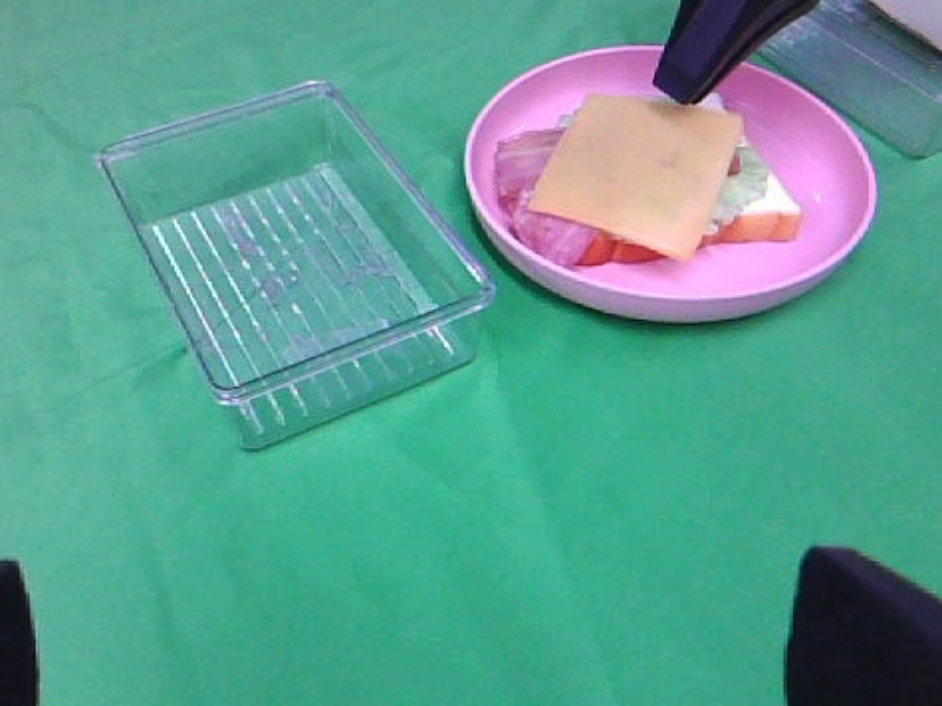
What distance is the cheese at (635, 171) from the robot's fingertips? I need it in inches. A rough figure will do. About 17 inches
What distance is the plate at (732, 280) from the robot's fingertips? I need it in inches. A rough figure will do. About 16 inches
